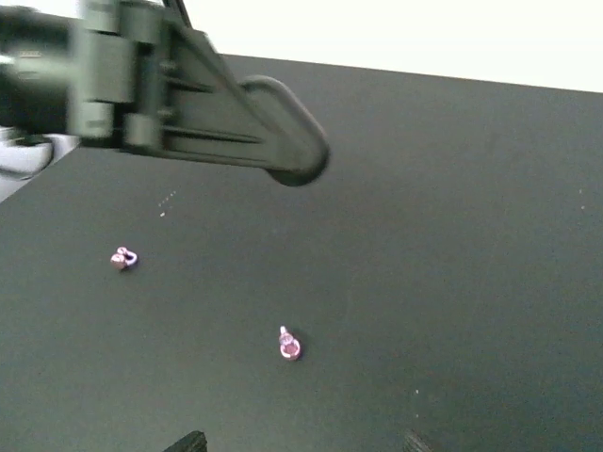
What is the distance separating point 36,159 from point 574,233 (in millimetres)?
768

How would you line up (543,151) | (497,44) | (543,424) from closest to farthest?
(543,424), (543,151), (497,44)

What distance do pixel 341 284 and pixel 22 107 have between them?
29.1cm

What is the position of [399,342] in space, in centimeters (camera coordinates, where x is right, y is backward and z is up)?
(8.1, -34.1, -9.7)

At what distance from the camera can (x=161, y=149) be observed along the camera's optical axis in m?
0.179

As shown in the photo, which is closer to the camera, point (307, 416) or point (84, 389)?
point (307, 416)

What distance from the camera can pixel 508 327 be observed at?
33.4 cm

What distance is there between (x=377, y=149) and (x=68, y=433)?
0.442m

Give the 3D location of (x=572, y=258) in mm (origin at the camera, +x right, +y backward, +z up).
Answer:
(244, -369, -29)

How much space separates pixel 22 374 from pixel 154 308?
0.135m

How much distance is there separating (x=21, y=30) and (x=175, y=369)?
0.284 m

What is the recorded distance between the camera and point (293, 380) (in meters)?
0.334

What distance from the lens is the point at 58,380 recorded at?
1.214ft

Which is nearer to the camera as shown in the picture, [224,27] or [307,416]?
[307,416]

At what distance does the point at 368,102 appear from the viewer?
60.7cm

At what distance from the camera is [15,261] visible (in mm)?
497

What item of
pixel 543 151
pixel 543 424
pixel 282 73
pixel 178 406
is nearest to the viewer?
pixel 543 424

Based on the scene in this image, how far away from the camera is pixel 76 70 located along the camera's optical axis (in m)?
0.162

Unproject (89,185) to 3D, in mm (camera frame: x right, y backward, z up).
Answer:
(-306, -582, 58)

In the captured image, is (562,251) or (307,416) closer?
(307,416)

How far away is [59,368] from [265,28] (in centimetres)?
64.0

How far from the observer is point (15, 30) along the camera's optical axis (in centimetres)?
16.5

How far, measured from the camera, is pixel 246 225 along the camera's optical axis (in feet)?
1.541
